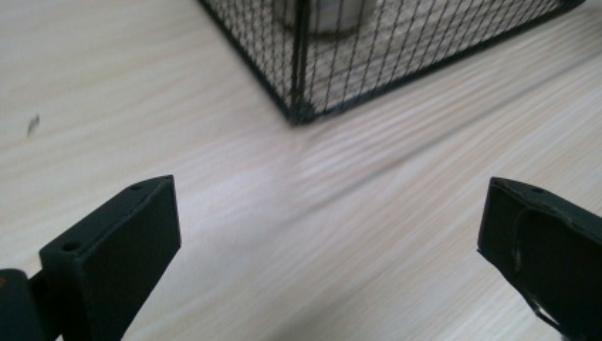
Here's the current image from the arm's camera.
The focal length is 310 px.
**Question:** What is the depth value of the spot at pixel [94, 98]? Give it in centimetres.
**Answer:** Roughly 21.7 cm

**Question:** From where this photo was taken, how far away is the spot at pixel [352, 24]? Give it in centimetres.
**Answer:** Roughly 23.6 cm

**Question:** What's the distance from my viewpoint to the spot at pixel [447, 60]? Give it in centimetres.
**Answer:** Roughly 24.8 cm

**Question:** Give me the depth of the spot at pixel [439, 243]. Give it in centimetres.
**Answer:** Roughly 17.2 cm

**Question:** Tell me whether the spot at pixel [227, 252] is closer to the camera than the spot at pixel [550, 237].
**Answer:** No

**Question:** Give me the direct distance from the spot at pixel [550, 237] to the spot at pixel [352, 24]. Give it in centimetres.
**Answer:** Roughly 21.4 cm

